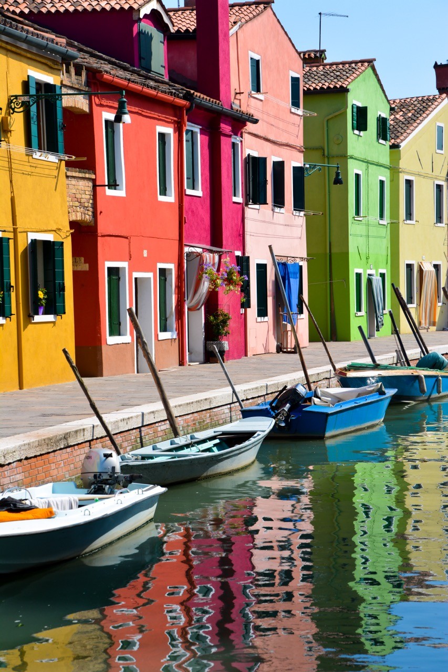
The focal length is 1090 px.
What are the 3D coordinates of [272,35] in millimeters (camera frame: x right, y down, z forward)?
(1292, -8041, 29078)

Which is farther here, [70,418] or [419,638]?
[70,418]

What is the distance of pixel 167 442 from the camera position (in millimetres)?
13461

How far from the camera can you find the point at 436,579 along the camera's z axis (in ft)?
28.6

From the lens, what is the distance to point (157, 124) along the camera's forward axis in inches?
901

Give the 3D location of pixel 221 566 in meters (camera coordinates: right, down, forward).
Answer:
(-0.02, 1.97, 9.28)

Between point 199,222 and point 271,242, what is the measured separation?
4419 millimetres

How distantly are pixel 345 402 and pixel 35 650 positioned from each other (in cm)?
1141

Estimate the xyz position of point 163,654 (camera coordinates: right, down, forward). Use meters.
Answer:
(-0.39, 2.07, 7.05)

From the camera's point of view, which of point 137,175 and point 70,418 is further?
point 137,175

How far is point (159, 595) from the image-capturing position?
27.6 feet

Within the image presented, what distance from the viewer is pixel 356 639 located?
7.28 metres

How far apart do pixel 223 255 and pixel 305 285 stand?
661 centimetres

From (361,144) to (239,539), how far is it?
27.0 metres

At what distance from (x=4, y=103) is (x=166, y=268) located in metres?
6.61

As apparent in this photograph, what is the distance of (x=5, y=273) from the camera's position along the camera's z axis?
17.5m

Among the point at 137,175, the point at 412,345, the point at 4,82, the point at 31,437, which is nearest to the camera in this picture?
the point at 31,437

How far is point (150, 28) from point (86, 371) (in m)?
8.05

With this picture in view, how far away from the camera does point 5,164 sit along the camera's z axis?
1769cm

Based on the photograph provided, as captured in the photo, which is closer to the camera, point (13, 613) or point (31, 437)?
point (13, 613)

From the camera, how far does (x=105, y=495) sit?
10.1 meters

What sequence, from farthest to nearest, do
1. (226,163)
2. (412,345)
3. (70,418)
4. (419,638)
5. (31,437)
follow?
(412,345)
(226,163)
(70,418)
(31,437)
(419,638)

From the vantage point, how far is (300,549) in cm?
981
